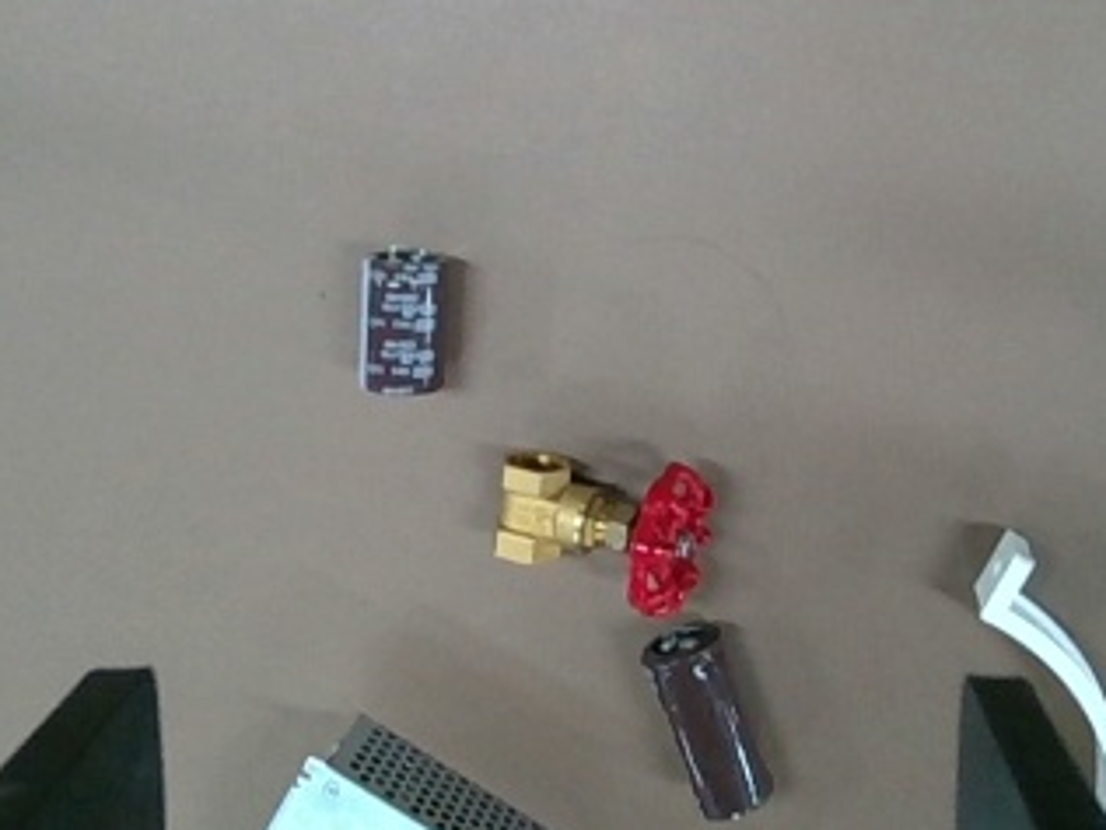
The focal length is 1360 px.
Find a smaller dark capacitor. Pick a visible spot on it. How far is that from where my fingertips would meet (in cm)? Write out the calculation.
Where the fingertips would meet: at (559, 748), depth: about 16.4 cm
Smaller dark capacitor: at (400, 320), depth: about 46.4 cm
Forward = object depth - fingertip depth = 46.4 - 16.4 = 30.0 cm
Right of the fingertips: about -7.3 cm
Down from the fingertips: about -3.3 cm
Straight-line distance = sqrt(forward^2 + right^2 + down^2) = sqrt(30.0^2 + (-7.3)^2 + (-3.3)^2) = 31.1 cm
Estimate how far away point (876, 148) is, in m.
0.463
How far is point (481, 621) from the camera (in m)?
0.501
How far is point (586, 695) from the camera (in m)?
0.499
